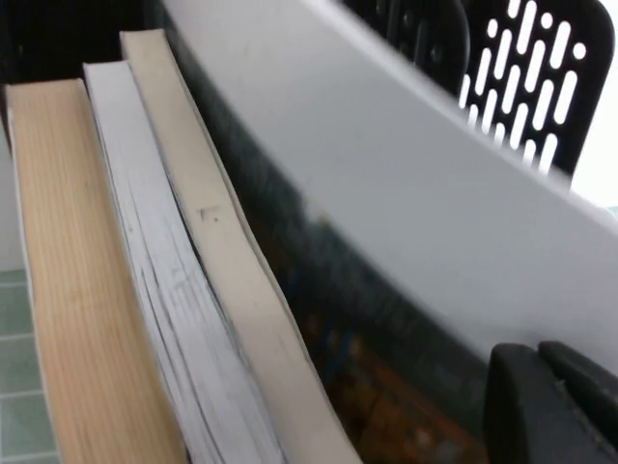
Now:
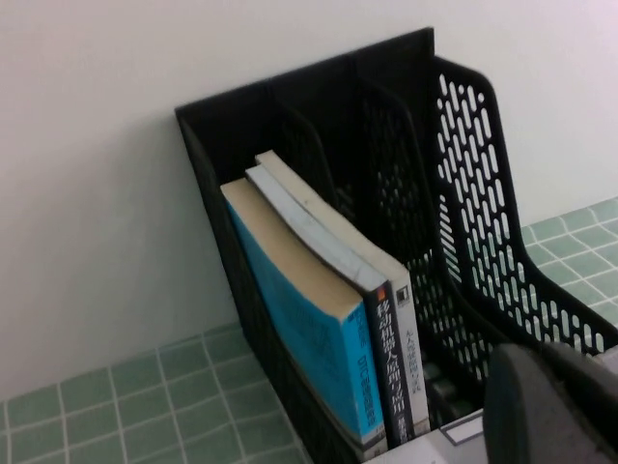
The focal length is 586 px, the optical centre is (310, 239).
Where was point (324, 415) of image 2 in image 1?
out of view
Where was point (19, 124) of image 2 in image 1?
out of view
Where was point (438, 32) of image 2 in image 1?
out of view
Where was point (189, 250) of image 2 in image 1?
out of view
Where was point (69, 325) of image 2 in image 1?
out of view
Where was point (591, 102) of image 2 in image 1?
out of view
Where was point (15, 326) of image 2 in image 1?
out of view
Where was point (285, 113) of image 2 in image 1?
out of view
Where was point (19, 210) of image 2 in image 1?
out of view
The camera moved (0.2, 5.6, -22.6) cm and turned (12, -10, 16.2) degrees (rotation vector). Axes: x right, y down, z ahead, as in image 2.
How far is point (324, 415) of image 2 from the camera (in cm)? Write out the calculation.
In image 1: out of view, so can't triangulate
Estimated depth ≈ 42.5 cm
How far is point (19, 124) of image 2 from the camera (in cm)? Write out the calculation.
In image 1: out of view, so can't triangulate
Estimated depth ≈ 45.5 cm
